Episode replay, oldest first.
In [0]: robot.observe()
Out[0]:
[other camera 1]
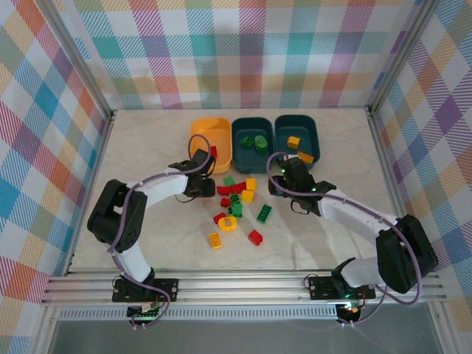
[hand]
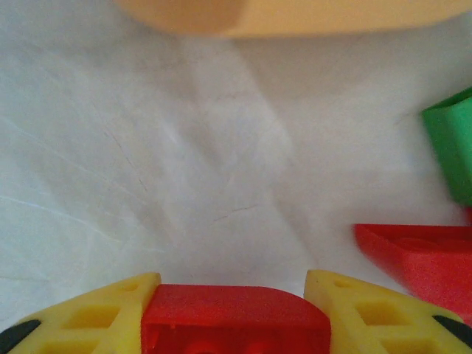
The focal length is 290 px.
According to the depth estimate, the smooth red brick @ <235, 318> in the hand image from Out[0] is 2.5 inches from the camera.
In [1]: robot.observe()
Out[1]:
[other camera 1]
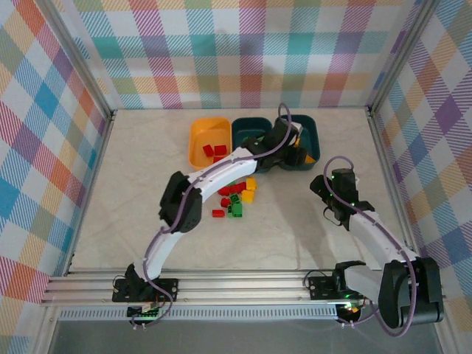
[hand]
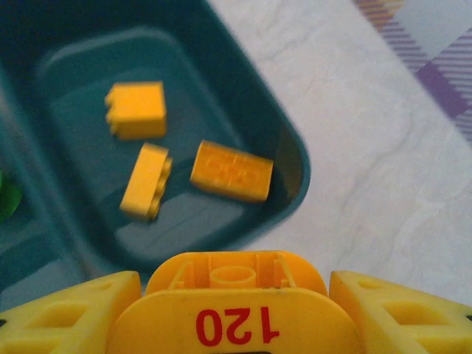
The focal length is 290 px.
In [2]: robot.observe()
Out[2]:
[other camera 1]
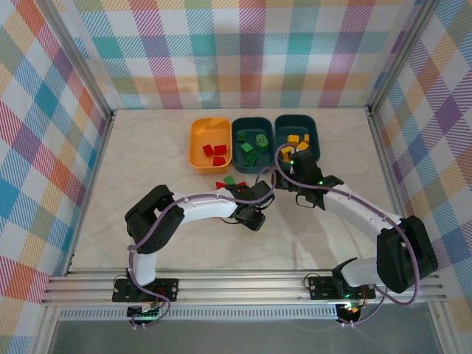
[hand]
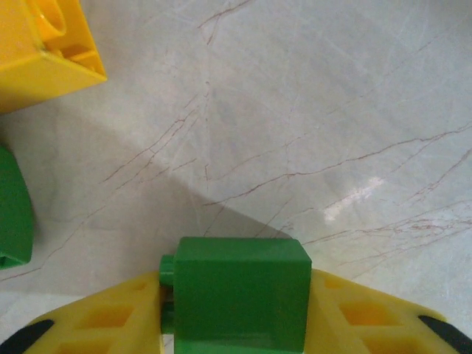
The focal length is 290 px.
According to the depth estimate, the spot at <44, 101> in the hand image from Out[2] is 3.3 inches from the camera.
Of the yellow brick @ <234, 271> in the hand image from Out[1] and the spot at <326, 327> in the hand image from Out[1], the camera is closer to the spot at <326, 327> in the hand image from Out[1].
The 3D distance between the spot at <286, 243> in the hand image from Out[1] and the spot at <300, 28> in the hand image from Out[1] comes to 10.3 inches.
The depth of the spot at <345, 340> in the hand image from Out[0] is 2.5 inches.
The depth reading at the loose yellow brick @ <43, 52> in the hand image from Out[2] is 2.1 inches.
